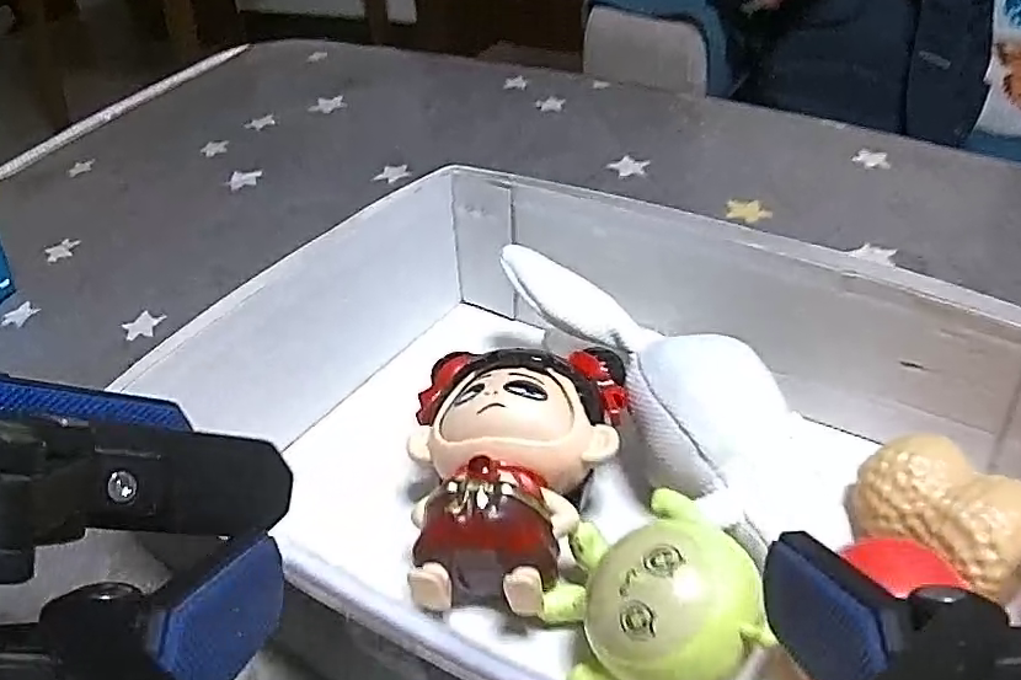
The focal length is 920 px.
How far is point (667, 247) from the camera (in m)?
0.33
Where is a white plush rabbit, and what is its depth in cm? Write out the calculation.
Pixel: (709, 412)
Edges: (631, 415), (737, 339)
Size in the image = sqrt((737 - 631)^2 + (415 - 339)^2) = 130 px
Real size ≈ 4.1 cm
Depth = focal length * real size / size in the image = 920 * 4.1 / 130 = 29.0 cm
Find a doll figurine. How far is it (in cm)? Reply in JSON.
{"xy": [511, 434], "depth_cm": 27.1}
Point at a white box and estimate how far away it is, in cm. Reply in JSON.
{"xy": [313, 355], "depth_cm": 33.9}
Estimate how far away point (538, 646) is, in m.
0.26
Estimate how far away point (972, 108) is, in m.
1.16
